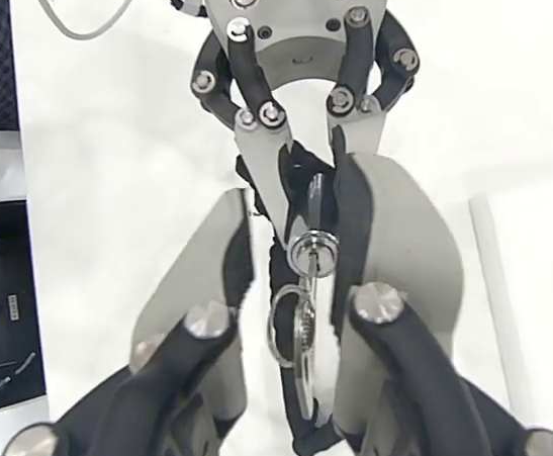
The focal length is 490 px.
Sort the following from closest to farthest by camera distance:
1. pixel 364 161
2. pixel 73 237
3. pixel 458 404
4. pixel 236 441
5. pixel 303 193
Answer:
pixel 458 404, pixel 364 161, pixel 303 193, pixel 236 441, pixel 73 237

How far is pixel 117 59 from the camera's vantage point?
476 millimetres

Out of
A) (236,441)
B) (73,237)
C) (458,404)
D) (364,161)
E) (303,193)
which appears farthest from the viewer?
(73,237)

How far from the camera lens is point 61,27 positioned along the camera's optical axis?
1.566 feet

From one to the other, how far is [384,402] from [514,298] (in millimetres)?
344

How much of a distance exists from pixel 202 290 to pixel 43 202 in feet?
1.382

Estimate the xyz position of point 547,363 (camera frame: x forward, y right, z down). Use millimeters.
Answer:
(373, 213, 107)

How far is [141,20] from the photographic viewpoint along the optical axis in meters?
0.480

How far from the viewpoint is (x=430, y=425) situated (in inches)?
2.72

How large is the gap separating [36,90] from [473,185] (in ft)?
1.411

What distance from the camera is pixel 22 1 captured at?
0.492m

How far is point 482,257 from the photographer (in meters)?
0.415

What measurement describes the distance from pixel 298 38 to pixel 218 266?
0.369ft

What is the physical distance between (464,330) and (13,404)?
60.9 centimetres

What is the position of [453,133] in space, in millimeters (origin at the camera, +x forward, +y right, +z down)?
(439, 163, -89)

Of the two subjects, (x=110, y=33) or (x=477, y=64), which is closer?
(x=477, y=64)

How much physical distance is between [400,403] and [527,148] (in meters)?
0.426

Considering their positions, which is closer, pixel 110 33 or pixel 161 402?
pixel 161 402

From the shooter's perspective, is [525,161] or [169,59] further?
[169,59]

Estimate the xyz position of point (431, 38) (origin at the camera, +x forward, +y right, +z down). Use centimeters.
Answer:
(45.2, 14.9, -18.6)

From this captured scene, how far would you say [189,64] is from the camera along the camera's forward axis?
1.539ft

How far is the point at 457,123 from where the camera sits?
43.9 cm

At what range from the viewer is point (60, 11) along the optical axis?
48.8cm
